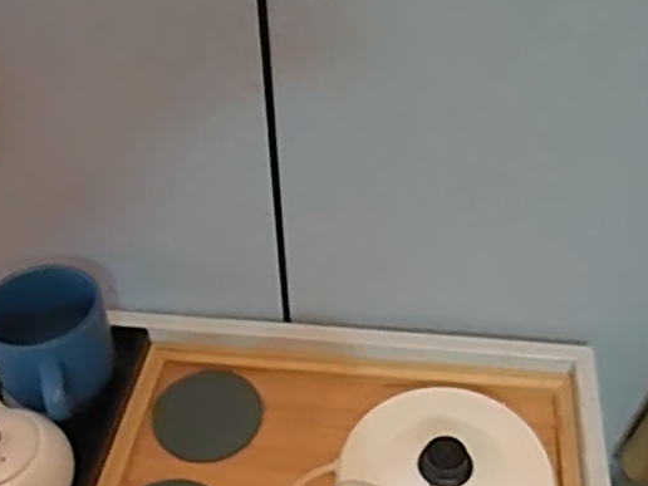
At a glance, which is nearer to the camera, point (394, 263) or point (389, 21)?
point (389, 21)

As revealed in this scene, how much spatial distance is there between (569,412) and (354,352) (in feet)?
0.555

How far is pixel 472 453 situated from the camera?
58.8 cm

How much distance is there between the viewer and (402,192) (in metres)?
0.651

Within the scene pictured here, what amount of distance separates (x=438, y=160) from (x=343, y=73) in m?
0.109

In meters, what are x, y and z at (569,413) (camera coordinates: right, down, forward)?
(0.182, 0.127, 0.616)

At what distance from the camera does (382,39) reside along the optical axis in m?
0.574

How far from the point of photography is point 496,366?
2.117 ft

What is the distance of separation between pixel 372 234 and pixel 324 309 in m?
0.073

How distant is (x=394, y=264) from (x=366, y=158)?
0.095m

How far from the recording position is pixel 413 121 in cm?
62.0

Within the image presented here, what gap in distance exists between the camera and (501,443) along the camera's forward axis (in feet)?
1.965

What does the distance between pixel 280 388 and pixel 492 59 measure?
0.969ft

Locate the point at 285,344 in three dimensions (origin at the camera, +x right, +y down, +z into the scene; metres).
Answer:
(-0.030, 0.081, 0.669)

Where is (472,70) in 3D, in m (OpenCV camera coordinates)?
(0.107, -0.123, 0.605)

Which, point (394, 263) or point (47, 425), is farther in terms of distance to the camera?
point (394, 263)

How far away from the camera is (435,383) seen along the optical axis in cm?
64.3

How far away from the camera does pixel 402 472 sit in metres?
0.574

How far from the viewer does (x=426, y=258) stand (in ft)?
2.221

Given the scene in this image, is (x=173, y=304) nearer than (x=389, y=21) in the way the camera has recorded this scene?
No

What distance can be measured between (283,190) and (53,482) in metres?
0.256
